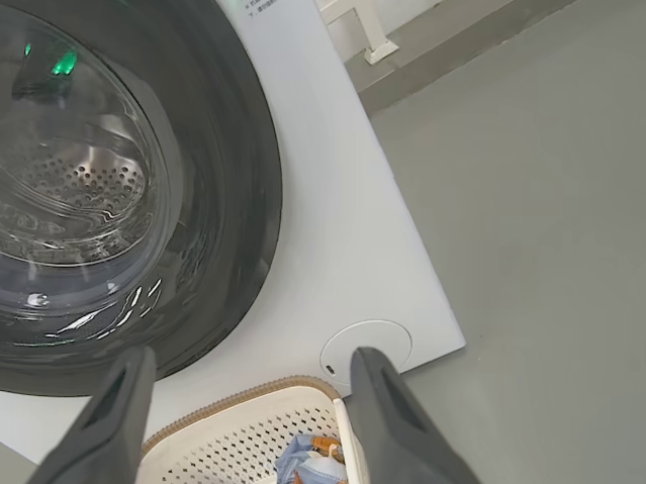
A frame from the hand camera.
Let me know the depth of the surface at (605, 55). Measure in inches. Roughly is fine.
about 38 inches

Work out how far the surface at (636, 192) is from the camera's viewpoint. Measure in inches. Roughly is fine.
about 27 inches

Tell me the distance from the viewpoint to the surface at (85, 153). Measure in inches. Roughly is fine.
about 17 inches

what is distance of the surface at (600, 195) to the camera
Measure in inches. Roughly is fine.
about 28 inches

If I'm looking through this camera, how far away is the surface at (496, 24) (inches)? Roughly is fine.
about 45 inches

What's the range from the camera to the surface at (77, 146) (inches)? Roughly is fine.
about 17 inches

